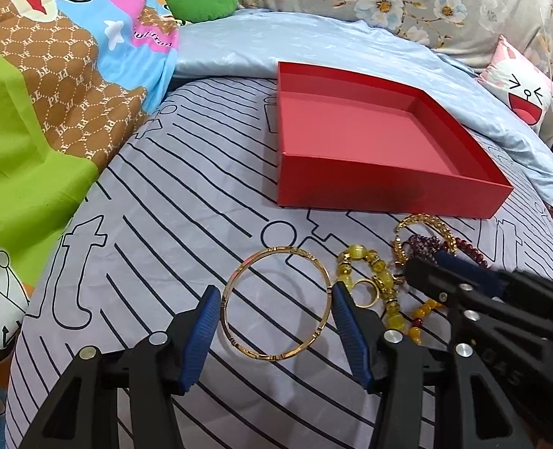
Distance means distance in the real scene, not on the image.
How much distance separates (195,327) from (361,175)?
0.14 m

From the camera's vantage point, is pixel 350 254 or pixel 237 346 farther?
pixel 350 254

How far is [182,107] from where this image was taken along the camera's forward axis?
11.44 inches

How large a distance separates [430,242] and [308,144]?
152mm

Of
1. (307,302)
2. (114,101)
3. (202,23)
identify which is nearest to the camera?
(307,302)

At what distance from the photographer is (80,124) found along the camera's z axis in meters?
0.22

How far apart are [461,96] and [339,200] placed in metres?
0.55

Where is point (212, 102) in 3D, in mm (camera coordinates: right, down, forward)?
(-84, -162, 304)

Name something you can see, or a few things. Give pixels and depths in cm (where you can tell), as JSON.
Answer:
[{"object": "cat-face cushion", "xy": [521, 82]}, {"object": "cartoon quilt", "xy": [26, 119]}, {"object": "striped grey sheet", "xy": [174, 218], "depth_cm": 18.0}, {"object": "thin gold bangle", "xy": [278, 303]}, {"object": "pale blue blanket", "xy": [315, 41], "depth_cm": 48.5}]

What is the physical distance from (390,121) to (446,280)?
0.28 metres

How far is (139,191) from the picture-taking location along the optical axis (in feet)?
0.64

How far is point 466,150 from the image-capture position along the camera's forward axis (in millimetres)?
243

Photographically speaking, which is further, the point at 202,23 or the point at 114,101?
the point at 202,23

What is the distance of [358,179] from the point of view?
6.73 inches

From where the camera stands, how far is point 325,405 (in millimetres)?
112

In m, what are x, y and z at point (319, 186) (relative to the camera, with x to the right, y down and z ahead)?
(0.030, -0.027, 0.177)

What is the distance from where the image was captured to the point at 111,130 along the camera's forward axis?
23.3 centimetres

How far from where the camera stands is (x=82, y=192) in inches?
7.75
